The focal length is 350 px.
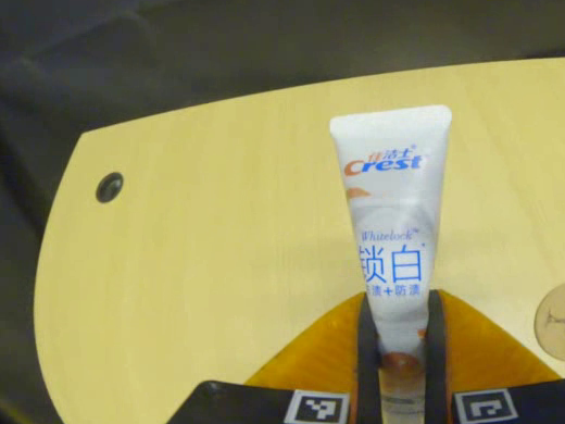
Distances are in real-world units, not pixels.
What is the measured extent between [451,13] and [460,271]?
41.4 centimetres

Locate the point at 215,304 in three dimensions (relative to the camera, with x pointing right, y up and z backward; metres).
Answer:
(-0.079, -0.116, -0.367)

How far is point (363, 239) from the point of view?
112 millimetres

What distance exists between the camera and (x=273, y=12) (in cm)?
44.1

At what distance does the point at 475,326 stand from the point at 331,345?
0.05m

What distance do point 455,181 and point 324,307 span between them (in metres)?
0.22

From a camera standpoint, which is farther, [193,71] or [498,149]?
[193,71]

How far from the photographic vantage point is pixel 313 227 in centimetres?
38.2

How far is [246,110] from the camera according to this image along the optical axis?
0.53 meters

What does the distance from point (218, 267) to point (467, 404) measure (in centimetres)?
34.4

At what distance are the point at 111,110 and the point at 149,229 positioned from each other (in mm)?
400

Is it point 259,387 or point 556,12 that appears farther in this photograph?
point 556,12

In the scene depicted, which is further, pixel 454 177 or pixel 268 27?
pixel 268 27

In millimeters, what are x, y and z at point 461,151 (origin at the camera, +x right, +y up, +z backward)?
(216, 81, -372)

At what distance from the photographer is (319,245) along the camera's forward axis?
0.37m

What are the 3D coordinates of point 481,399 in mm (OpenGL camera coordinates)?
(42, -57, -65)

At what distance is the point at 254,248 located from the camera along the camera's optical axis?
389 millimetres

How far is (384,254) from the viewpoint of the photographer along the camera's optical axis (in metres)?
0.11

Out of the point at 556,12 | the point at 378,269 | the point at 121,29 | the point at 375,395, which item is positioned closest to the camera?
the point at 375,395

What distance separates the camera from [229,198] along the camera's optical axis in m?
0.44

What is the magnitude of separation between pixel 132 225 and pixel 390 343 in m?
0.43

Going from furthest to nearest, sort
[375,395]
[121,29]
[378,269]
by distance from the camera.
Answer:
[121,29]
[378,269]
[375,395]

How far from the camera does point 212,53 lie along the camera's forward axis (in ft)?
1.74
